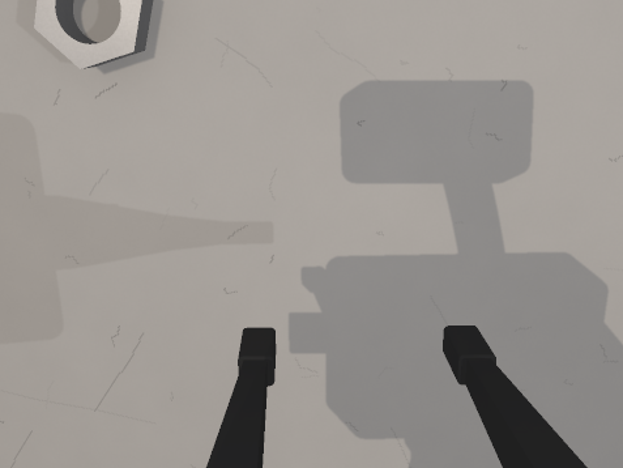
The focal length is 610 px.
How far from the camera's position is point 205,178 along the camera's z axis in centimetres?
22.0

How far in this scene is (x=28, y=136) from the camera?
21.2cm

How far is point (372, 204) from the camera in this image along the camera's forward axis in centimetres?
22.6

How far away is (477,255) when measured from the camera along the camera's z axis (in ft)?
0.77

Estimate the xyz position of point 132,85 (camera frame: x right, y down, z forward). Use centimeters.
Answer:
(-6.3, -5.2, 20.8)

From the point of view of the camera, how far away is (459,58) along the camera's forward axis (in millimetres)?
211

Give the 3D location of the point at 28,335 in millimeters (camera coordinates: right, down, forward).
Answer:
(-113, 40, 236)

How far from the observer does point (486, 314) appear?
9.52 inches

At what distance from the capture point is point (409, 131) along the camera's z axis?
21.8 cm

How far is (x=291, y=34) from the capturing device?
206 mm

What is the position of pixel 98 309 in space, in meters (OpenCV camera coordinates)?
(-0.084, 0.030, 0.234)

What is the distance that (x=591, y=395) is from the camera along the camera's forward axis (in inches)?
10.04
